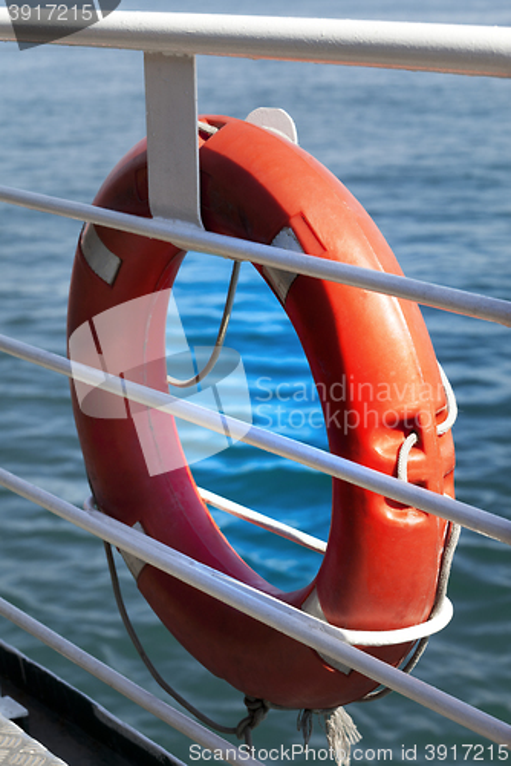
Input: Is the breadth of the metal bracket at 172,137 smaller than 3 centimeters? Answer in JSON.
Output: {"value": false}
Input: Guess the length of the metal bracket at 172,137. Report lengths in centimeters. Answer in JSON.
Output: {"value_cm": 18}
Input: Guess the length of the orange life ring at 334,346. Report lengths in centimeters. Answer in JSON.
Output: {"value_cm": 75}
